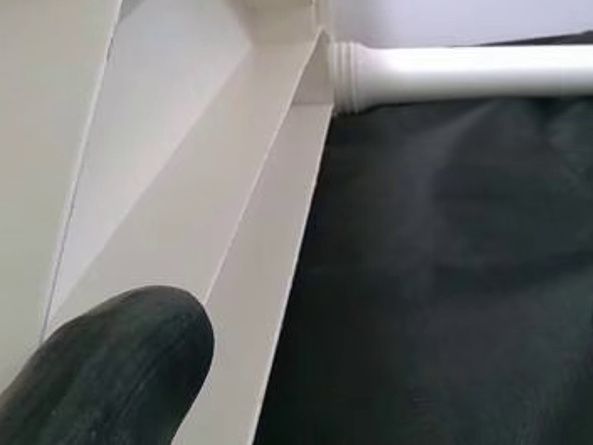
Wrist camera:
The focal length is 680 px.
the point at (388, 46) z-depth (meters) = 0.570
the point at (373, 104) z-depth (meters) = 0.439
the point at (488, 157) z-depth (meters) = 0.390
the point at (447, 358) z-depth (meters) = 0.238
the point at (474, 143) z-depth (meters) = 0.402
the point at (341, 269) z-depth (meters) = 0.299
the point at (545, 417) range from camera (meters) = 0.210
